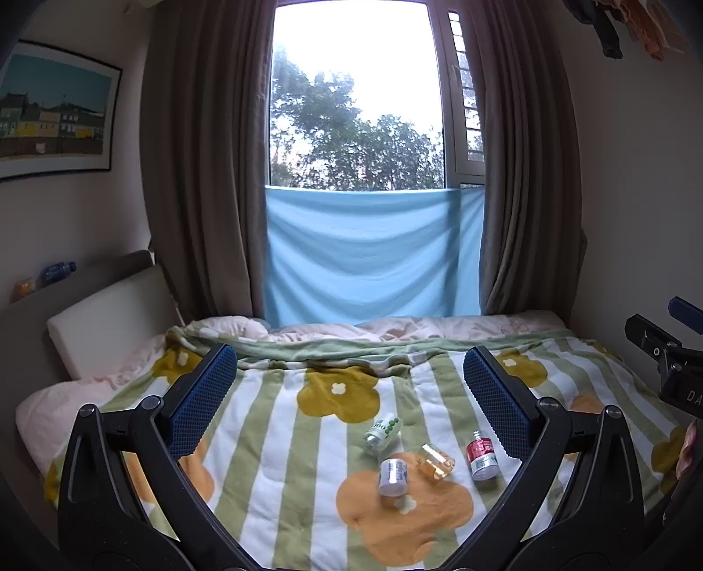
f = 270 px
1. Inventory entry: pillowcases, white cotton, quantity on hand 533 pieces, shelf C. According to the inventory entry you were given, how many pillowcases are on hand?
533 pieces
2. Depth reading at the blue cloth at (369, 251)? No need to be exact. Don't use digits.
One hundred twenty-five centimetres.
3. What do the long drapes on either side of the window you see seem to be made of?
They seem to be made of a heavy fabric.
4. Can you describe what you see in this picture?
I see a bed by a curtained window, with four small bottle-like containers lying on its cover and two gripper fingers reaching in from the bottom of the view.
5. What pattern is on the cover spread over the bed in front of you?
It has green and white stripes with large yellow and orange flowers.
